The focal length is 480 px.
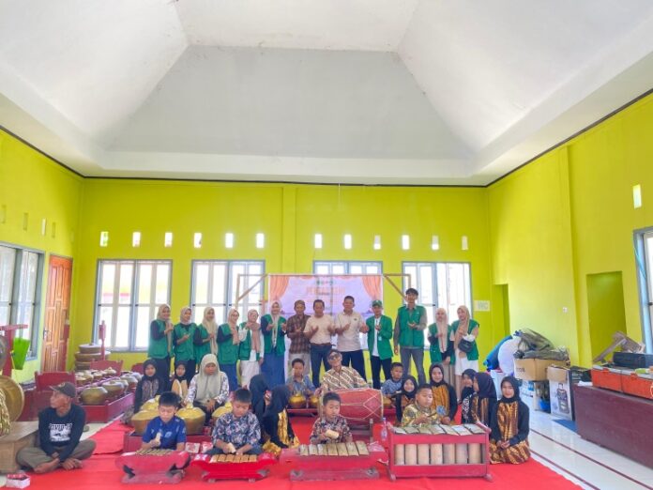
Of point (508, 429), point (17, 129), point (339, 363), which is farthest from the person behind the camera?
point (17, 129)

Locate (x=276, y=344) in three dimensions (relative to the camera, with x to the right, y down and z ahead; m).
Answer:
(-0.76, 1.51, 7.33)

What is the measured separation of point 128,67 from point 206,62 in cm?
144

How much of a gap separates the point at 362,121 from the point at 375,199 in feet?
6.33

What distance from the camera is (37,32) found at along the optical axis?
5.82 m

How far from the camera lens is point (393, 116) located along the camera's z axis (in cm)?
943

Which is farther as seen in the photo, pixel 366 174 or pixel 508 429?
pixel 366 174

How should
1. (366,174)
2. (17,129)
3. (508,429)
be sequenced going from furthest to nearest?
1. (366,174)
2. (17,129)
3. (508,429)

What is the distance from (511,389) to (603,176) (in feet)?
13.2

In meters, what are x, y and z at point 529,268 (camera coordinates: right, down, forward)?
(3.84, 0.45, 9.15)

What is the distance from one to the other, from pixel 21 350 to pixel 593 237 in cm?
848

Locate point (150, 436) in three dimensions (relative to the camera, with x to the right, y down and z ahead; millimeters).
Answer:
(-1644, 1785, 4527)

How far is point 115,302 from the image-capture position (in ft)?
33.0

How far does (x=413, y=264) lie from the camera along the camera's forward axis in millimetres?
10609

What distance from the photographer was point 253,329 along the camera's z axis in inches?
284

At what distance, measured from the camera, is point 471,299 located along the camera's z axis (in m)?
10.6

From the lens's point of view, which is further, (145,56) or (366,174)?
(366,174)

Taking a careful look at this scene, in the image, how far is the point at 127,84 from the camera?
8117mm

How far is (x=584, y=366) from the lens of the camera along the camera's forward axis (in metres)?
7.48

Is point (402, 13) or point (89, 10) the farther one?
point (402, 13)

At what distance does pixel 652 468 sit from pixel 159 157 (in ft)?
29.5

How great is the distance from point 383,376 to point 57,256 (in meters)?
6.95

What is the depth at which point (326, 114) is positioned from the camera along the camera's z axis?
30.5 ft
